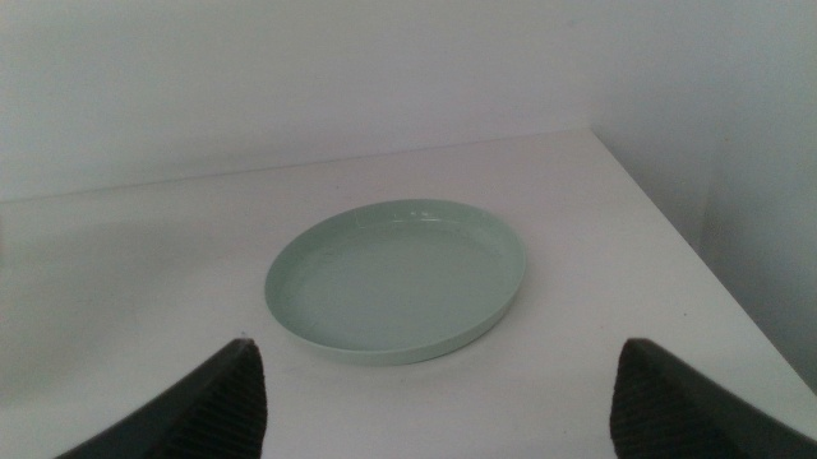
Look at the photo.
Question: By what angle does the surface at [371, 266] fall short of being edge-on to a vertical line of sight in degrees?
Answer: 88 degrees.

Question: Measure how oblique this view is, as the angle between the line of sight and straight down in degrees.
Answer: 59 degrees.

